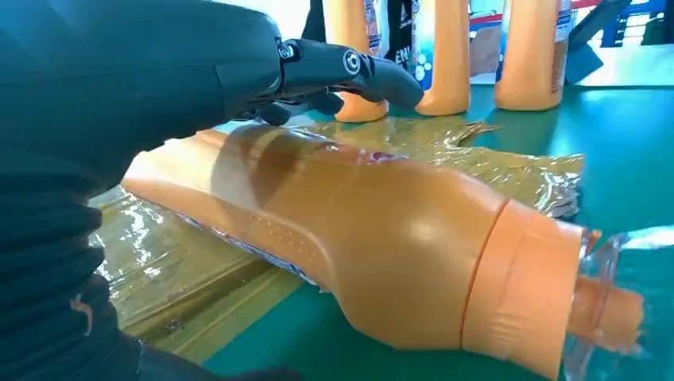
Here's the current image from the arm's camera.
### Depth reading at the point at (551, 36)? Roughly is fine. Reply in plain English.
That's 15in.

